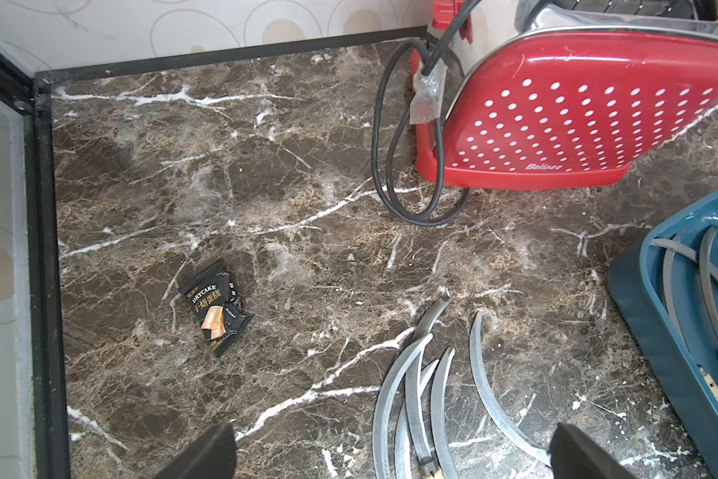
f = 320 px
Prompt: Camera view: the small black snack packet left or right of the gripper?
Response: Left

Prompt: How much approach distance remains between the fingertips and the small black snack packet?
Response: 21.1 centimeters

